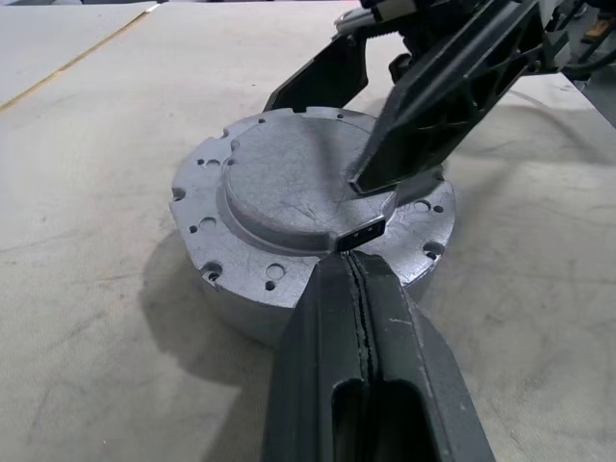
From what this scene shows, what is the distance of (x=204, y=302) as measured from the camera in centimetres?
13.6

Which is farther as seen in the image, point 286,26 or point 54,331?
point 286,26

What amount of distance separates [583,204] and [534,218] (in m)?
0.027

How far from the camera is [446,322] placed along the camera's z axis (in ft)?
0.411

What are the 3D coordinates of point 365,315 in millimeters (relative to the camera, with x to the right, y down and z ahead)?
(10, 14, 66)

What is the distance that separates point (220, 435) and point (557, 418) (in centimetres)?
9.4

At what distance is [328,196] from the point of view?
11.2cm

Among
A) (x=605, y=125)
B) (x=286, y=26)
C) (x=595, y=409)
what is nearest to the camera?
(x=595, y=409)

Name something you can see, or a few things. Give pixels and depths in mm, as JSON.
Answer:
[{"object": "lid", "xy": [308, 196], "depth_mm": 112}]

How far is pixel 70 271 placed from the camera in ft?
0.481

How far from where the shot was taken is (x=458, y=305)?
0.427ft

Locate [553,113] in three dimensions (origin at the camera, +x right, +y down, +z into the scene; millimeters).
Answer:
(148, -72, 225)

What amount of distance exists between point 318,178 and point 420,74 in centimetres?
4.2

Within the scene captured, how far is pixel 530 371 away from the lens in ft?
0.371

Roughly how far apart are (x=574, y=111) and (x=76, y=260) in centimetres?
27.9

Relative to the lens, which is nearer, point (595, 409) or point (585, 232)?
point (595, 409)

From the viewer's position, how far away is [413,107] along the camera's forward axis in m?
0.106

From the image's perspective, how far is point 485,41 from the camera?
10.0cm
